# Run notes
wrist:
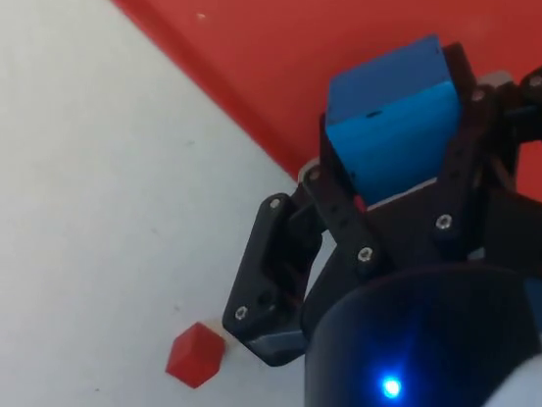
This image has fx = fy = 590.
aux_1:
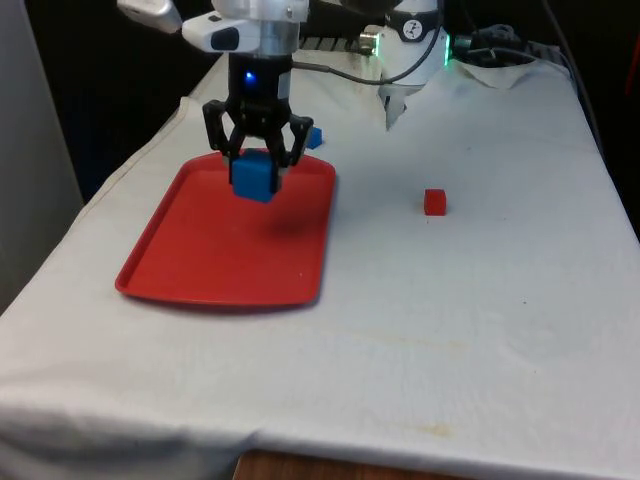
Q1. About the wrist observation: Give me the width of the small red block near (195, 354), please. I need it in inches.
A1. 1.6 inches

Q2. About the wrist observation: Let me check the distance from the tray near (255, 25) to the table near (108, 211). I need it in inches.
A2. 6.5 inches

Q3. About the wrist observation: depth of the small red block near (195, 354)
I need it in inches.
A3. 16.7 inches

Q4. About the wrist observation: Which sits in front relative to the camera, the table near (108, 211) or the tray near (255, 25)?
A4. the tray

